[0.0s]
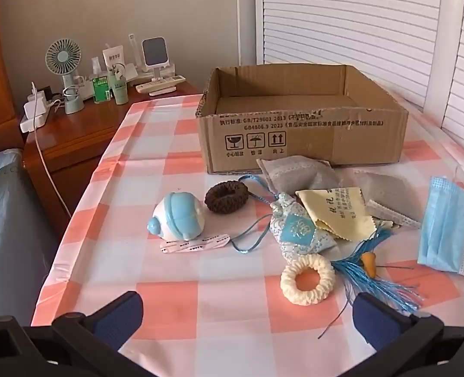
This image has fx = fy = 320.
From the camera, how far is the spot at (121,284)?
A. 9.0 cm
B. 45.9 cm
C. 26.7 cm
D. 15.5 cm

C

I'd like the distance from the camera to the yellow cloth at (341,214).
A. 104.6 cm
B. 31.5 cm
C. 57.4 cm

B

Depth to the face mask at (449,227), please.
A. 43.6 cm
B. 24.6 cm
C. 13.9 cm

B

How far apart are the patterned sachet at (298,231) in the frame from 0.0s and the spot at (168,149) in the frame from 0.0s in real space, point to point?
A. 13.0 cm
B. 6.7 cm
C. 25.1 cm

C

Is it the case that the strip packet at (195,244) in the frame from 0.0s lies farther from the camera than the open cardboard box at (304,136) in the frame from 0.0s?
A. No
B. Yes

A

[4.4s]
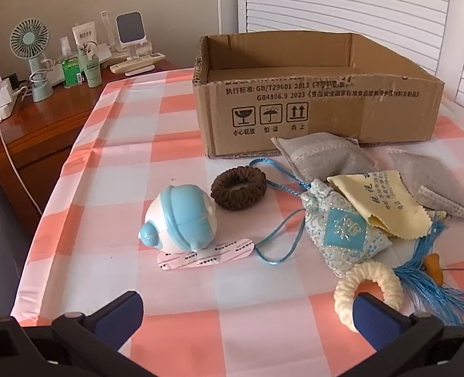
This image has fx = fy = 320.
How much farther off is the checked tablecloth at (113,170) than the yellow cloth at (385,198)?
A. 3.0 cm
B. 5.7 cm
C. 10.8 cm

B

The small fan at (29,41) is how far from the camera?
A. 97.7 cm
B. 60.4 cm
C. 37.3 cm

B

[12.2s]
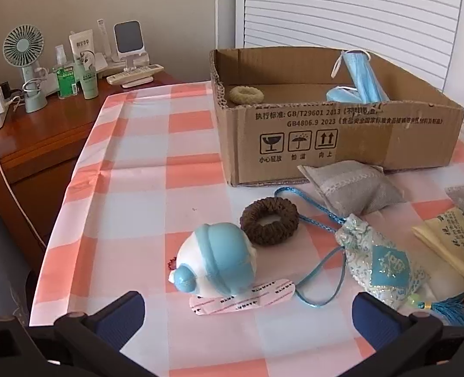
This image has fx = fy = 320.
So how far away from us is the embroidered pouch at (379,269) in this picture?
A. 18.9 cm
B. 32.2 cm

A

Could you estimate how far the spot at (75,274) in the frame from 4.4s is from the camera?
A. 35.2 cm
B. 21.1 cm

B

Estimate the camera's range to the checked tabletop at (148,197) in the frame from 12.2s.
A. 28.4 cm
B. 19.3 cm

A

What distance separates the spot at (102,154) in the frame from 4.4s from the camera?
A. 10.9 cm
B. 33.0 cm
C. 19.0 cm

B

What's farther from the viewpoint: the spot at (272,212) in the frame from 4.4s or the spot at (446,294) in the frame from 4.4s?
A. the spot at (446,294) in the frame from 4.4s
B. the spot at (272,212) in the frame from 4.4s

B

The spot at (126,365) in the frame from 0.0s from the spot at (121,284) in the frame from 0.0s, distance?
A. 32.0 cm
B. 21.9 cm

B

